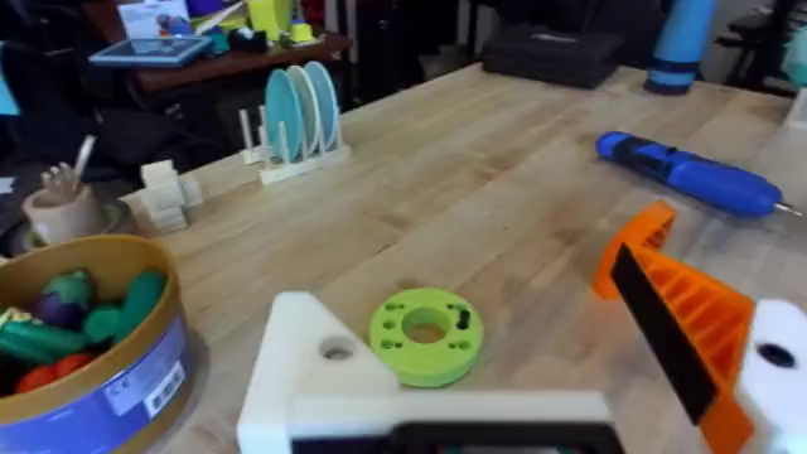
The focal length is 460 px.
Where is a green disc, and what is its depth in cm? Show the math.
Location: (426, 329)
Edge pixels: (370, 337), (482, 337)
Span in the image = 482 - 370 = 112 px
True span ≈ 8.6 cm
Depth = focal length * true span / span in the image = 460 * 8.6 / 112 = 35.3 cm
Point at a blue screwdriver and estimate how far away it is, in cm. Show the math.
Location: (713, 182)
Edge pixels: (692, 196), (706, 159)
Span in the image = sqrt((706 - 692)^2 + (196 - 159)^2) = 40 px
True span ≈ 4.2 cm
Depth = focal length * true span / span in the image = 460 * 4.2 / 40 = 48.3 cm
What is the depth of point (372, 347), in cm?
34.3
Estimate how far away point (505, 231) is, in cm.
48.8
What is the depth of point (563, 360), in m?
0.352
